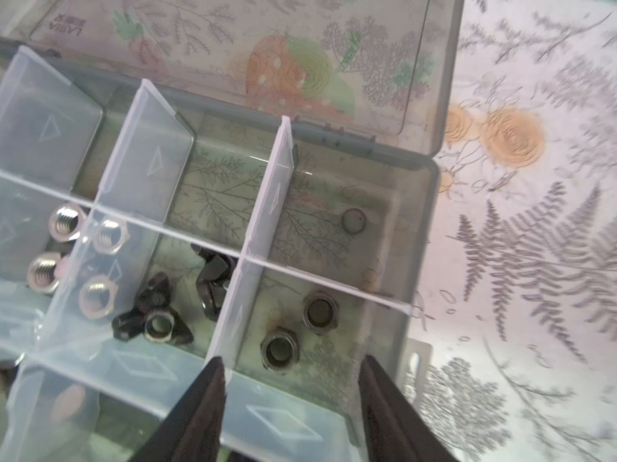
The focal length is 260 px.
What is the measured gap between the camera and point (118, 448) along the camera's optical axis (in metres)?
0.150

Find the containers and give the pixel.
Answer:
(421, 223)

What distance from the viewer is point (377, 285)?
16.3cm

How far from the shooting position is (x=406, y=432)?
0.210ft

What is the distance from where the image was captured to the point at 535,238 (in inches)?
6.63

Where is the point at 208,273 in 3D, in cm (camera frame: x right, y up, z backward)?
(-5.9, -2.3, -14.8)

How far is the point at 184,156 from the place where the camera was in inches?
6.68

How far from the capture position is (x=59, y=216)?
0.157 m

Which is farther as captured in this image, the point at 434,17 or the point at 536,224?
the point at 434,17

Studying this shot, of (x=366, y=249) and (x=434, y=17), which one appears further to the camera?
(x=434, y=17)

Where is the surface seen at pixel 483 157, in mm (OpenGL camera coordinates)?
(114, 45, -176)

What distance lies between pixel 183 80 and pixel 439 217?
0.661 feet

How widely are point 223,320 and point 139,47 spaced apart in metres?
0.211

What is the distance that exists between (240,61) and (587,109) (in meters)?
0.238

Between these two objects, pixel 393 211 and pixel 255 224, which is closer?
pixel 255 224

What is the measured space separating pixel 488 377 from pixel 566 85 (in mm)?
186

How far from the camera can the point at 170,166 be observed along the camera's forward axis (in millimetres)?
157

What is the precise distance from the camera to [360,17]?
0.192 m
